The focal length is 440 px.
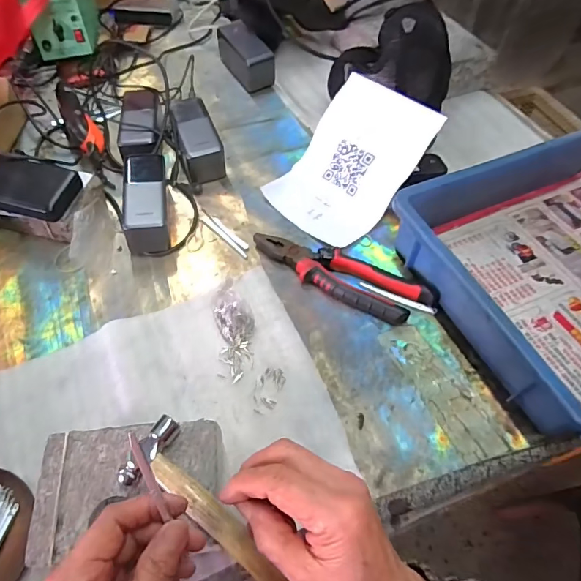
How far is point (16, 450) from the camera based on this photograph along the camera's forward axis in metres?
0.395

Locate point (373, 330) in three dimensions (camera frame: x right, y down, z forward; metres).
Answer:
(0.089, 0.046, 0.500)

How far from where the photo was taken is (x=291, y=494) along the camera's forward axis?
23.4 centimetres

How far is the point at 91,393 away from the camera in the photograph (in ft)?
1.404

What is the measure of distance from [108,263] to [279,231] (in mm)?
222

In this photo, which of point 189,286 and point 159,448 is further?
point 189,286

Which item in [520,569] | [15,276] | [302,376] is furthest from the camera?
[520,569]

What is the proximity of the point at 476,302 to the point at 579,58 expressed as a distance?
1.805m

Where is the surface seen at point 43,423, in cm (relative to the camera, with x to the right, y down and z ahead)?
(-25.2, 13.6, 41.1)

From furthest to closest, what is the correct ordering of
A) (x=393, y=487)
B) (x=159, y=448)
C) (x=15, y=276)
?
(x=15, y=276)
(x=393, y=487)
(x=159, y=448)

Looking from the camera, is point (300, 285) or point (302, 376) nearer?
point (302, 376)

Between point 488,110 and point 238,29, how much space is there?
421 mm

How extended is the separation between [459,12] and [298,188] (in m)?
1.379

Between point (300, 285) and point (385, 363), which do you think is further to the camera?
point (300, 285)

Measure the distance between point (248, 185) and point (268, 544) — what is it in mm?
478

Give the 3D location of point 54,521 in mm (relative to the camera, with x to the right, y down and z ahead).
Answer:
(-185, 182, 315)

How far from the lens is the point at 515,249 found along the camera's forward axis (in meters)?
0.574

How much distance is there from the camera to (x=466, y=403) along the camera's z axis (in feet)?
1.518

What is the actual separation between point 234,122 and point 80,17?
0.322 m

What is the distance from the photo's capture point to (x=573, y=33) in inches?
68.13

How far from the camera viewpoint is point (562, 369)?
0.484m

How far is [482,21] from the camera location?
158.1 centimetres

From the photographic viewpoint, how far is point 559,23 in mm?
1595
